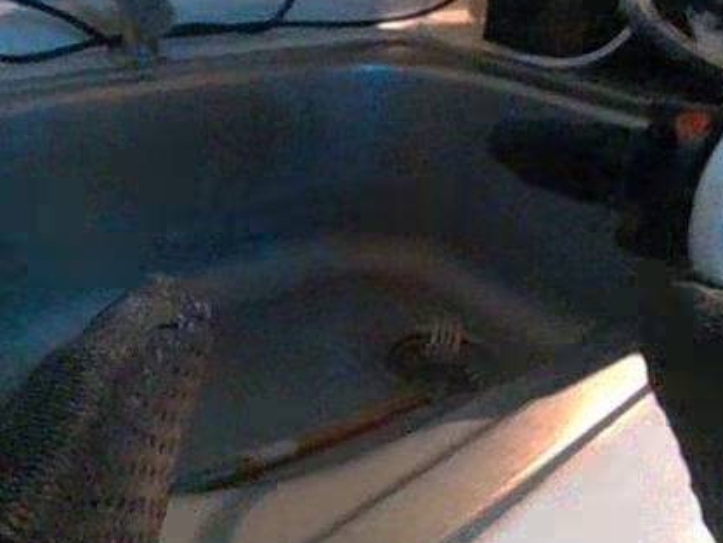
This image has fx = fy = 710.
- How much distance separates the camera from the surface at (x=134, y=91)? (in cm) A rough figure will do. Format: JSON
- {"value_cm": 46}
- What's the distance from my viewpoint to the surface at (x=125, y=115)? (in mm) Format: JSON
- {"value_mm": 454}
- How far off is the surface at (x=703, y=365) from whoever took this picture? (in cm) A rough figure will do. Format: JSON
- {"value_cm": 9}
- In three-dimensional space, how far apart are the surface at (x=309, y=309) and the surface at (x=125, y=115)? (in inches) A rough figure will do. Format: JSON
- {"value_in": 8}
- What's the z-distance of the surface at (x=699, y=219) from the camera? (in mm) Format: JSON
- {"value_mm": 231}
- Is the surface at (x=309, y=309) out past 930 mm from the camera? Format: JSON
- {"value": false}
